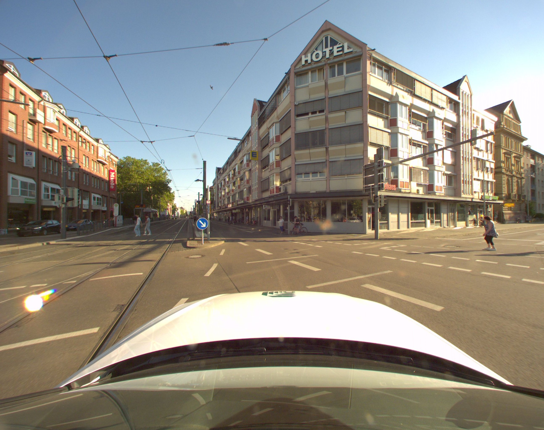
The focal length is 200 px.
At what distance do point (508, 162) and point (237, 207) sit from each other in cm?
4922

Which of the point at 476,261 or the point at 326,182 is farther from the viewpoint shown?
the point at 326,182

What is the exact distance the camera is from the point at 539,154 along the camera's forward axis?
48660 mm

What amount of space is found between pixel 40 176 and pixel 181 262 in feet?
112

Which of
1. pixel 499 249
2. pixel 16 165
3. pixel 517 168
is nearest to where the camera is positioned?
pixel 499 249

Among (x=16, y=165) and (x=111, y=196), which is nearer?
(x=16, y=165)

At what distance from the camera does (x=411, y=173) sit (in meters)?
21.5

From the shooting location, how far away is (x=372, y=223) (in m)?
18.7

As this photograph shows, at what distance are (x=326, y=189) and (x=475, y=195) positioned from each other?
24.7 metres

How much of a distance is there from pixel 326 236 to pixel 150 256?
12079 millimetres

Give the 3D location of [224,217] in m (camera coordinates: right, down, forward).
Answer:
(-15.74, 1.06, 62.08)

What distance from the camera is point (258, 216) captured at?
31024 millimetres

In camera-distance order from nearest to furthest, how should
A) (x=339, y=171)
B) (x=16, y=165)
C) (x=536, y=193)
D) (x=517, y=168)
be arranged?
(x=339, y=171) < (x=16, y=165) < (x=517, y=168) < (x=536, y=193)

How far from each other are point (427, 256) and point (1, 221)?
1433 inches

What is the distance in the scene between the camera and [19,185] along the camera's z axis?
22.4 m

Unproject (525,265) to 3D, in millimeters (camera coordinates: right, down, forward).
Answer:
(7520, 1547, 6125)

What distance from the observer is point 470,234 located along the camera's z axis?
18.0 meters

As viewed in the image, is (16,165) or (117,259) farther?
(16,165)

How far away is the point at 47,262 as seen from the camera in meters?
6.87

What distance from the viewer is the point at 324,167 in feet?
62.4

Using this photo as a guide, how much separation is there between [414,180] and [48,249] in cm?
2895

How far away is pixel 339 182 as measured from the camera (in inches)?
733

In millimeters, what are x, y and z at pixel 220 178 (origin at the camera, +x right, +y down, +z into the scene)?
(-18297, -11426, 66824)
